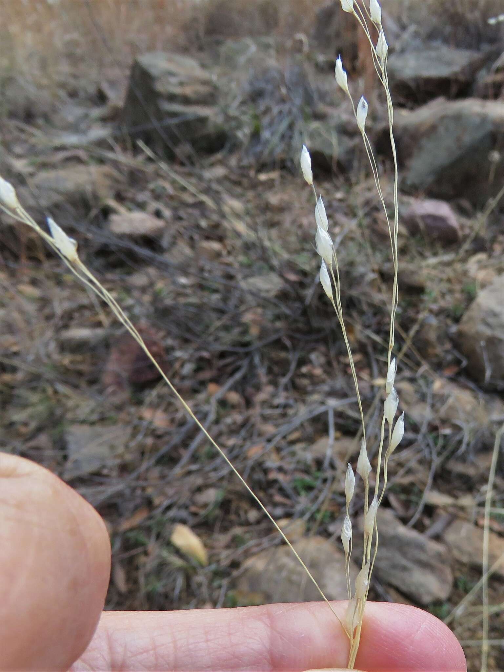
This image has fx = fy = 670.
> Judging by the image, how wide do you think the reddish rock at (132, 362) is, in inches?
Approx. 3.0 in.
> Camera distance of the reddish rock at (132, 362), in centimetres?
Approx. 94.2 cm.
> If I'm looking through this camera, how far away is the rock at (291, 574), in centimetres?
Approx. 71.3 cm.
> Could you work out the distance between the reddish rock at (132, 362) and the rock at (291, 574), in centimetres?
Approx. 37.8 cm.
